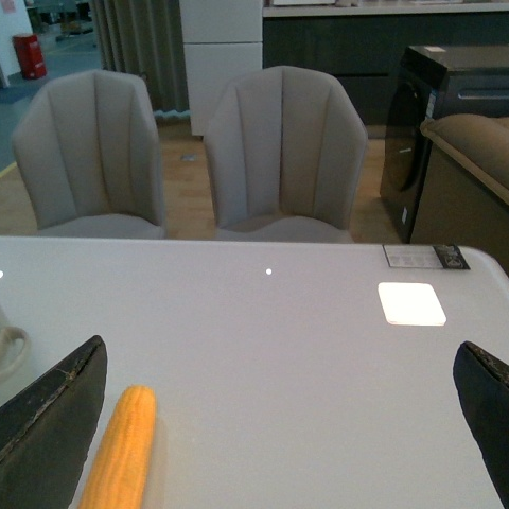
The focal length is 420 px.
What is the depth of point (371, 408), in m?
0.49
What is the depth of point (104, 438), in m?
0.41
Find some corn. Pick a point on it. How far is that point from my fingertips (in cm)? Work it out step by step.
Where the fingertips would meet: pixel (278, 354), depth ≈ 10.0 cm
Corn: pixel (121, 448), depth ≈ 38.7 cm
Ahead = object depth - fingertip depth = 38.7 - 10.0 = 28.7 cm
Right of the fingertips ≈ -12.2 cm
Down from the fingertips ≈ 15.1 cm
Straight-line distance = √(ahead² + right² + down²) = √(28.7² + (-12.2)² + 15.1²) = 34.6 cm
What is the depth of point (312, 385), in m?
0.52
